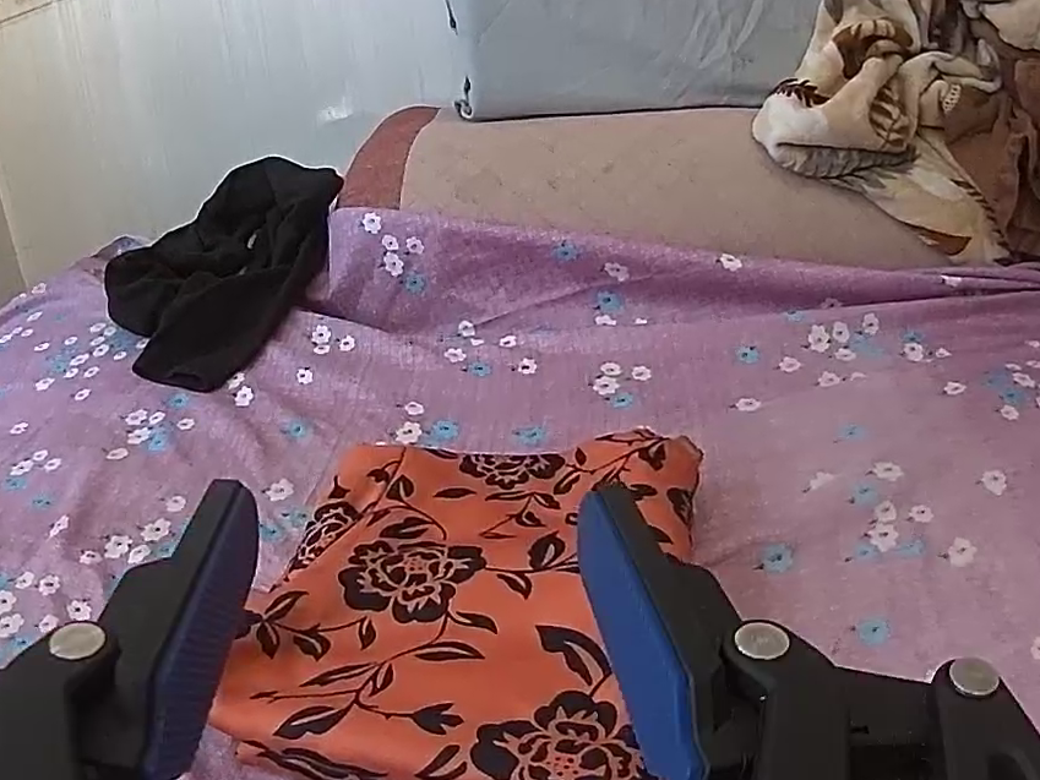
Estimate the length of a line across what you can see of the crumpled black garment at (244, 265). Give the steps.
Real size: about 28.9 cm
Opposite edges: (143, 340), (337, 197)
Size in pixels = sqrt((337 - 143)^2 + (340 - 197)^2) = 241 px
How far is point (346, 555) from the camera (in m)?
0.415
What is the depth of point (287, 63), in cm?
110.3
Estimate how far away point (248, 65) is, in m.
1.122
